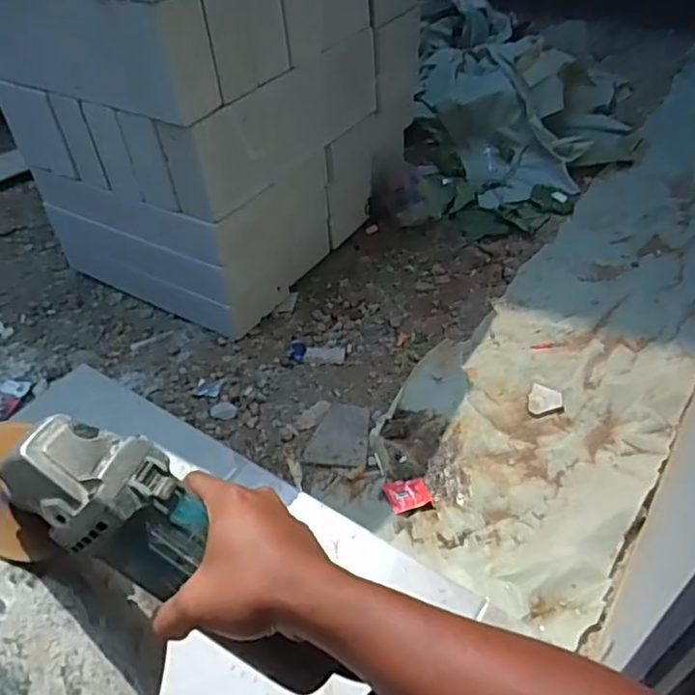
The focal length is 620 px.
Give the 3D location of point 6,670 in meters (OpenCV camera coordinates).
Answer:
(-0.175, 0.165, 0.320)

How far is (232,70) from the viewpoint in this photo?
1106 millimetres

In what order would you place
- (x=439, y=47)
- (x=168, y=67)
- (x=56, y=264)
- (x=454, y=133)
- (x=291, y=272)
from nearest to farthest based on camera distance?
(x=168, y=67) → (x=291, y=272) → (x=56, y=264) → (x=454, y=133) → (x=439, y=47)

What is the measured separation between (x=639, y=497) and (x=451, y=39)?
193.6 cm

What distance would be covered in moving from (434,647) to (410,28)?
4.723 ft

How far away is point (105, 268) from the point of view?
1546 millimetres

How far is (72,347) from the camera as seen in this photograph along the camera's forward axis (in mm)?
1410

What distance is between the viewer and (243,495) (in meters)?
0.40

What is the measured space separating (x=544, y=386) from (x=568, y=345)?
0.427ft

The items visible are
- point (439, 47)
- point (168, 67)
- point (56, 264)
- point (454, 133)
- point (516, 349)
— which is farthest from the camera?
point (439, 47)

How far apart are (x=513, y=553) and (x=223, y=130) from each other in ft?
2.90

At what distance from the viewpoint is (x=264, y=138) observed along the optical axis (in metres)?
1.22

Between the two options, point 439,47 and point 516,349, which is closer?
point 516,349

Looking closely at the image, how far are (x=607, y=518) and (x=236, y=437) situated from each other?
66.3 centimetres

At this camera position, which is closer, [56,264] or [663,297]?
[663,297]

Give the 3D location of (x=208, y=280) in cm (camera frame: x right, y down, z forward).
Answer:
(-29.3, -14.1, 131.0)

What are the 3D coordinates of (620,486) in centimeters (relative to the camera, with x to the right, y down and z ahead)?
(45.7, 23.2, 104.6)

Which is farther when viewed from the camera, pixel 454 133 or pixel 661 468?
pixel 454 133

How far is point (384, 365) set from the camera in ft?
4.32

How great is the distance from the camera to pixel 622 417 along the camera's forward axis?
1168 millimetres

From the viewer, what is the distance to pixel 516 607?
0.91 meters

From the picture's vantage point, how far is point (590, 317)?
1.39m

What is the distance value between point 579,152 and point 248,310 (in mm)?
1037
